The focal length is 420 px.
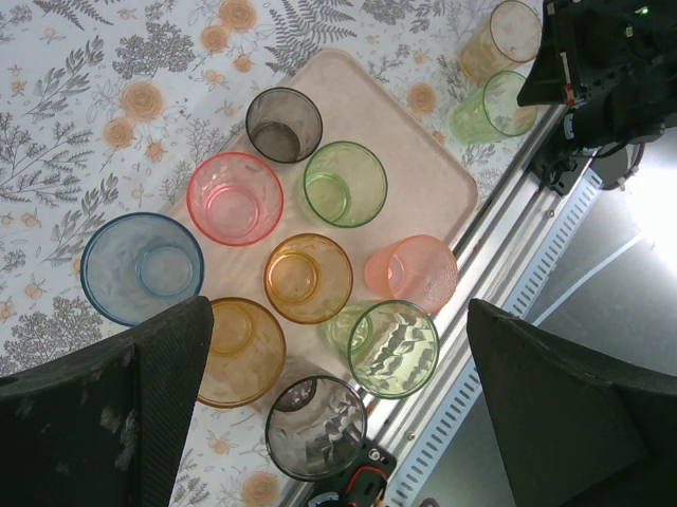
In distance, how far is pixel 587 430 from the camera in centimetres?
7.7

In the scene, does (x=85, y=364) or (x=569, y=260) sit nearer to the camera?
(x=85, y=364)

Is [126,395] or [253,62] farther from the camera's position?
[253,62]

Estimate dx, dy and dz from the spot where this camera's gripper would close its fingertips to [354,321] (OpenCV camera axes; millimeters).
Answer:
(15, 36, 191)

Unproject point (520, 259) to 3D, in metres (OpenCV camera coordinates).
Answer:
(0.250, 0.007, 0.554)

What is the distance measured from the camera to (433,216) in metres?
0.515

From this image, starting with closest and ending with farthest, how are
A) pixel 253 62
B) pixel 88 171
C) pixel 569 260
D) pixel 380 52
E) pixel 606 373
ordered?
pixel 606 373 → pixel 88 171 → pixel 253 62 → pixel 380 52 → pixel 569 260

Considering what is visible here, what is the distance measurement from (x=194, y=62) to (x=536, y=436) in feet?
1.561

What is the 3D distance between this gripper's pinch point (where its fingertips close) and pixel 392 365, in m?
0.225

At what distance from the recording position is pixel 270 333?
1.077 ft

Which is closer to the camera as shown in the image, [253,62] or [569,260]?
[253,62]

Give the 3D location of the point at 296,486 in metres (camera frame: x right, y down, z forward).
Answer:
(-0.042, 0.261, 0.463)

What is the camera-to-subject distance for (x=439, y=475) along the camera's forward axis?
0.511 m

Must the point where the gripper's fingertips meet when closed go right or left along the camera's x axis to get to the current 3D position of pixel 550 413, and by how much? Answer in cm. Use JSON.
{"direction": "right", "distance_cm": 4.6}

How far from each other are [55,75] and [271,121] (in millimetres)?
217

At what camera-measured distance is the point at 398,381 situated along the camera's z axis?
0.352 metres

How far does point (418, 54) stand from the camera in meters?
0.523

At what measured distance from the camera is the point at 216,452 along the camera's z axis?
0.439 m

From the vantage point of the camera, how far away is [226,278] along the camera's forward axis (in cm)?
44.6

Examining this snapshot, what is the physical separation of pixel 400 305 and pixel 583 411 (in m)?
0.273

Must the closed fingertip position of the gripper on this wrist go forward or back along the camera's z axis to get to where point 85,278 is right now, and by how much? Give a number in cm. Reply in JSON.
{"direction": "forward", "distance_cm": 13.7}

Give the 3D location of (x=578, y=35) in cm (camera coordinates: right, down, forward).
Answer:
(21.9, -19.7, 36.8)

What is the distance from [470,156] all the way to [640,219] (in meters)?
0.303

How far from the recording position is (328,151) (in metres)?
0.403

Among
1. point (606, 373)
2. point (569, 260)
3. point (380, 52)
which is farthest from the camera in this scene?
point (569, 260)

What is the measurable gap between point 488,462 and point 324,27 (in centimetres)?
57.9

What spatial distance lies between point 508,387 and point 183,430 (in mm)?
95
